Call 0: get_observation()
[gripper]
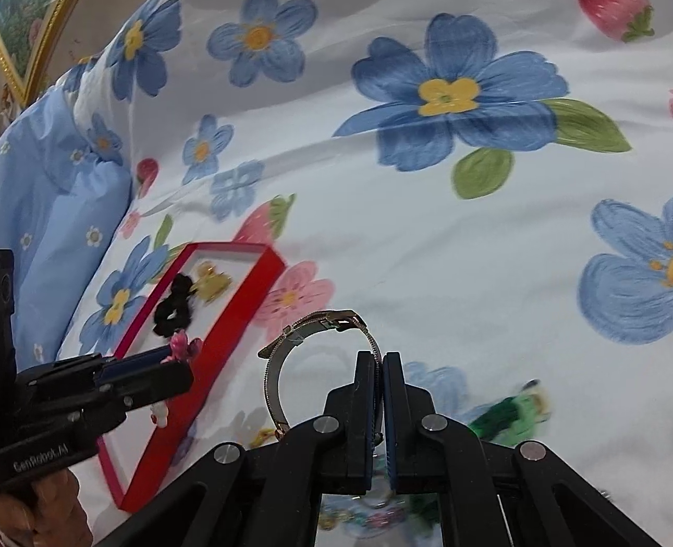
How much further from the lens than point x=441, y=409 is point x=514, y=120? ~9.7 centimetres
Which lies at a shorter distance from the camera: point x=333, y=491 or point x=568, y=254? point x=333, y=491
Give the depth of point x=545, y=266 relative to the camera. ~16.8 centimetres
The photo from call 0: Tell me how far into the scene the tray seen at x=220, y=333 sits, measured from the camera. ~25.2 centimetres
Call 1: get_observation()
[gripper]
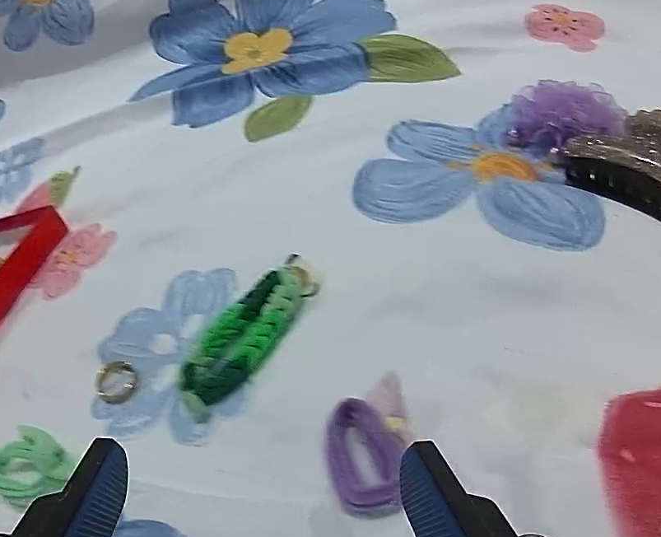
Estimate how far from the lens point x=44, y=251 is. ~35.4 centimetres
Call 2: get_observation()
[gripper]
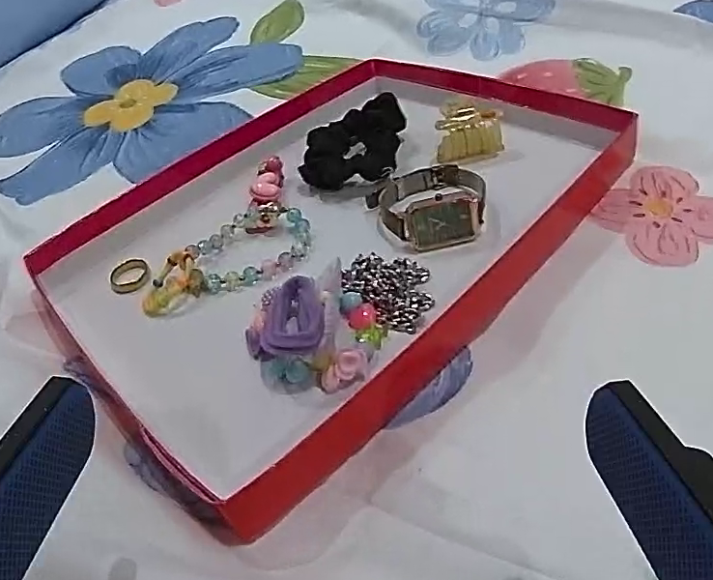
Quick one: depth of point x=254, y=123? ~37.2 centimetres
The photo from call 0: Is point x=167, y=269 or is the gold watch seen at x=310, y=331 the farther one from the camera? point x=167, y=269
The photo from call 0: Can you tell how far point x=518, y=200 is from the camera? ~20.7 centimetres
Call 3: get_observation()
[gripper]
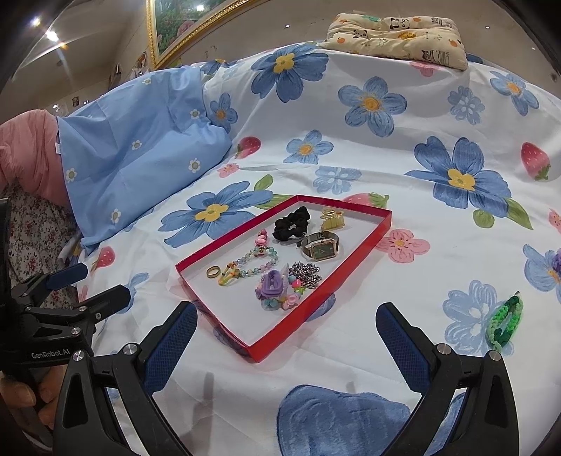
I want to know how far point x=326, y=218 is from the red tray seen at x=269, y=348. ~23.1 centimetres
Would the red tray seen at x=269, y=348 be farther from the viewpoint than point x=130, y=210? nope
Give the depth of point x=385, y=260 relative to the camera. ~26.1 centimetres
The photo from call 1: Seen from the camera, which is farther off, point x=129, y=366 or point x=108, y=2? point x=108, y=2
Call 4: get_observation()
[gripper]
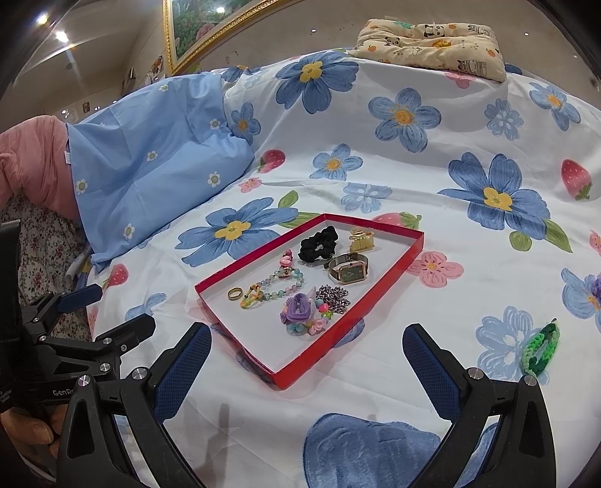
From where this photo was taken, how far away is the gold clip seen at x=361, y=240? ~35.2 centimetres
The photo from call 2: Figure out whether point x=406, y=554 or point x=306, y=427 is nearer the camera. point x=406, y=554
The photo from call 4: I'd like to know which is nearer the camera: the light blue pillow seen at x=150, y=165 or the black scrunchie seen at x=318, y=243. the black scrunchie
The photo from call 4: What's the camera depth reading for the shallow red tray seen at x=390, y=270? ~25.8 centimetres
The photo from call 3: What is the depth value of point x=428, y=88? ~35.4 centimetres
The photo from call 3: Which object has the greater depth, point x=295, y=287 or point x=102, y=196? point x=102, y=196
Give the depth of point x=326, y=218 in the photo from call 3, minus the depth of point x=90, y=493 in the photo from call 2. 16.7 centimetres
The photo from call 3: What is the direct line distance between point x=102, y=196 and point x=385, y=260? ~79.8 centimetres
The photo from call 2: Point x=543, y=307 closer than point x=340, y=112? yep
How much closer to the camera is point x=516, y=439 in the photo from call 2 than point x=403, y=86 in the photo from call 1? 19.5 centimetres
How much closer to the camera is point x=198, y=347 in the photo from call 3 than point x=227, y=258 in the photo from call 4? 21.9 centimetres
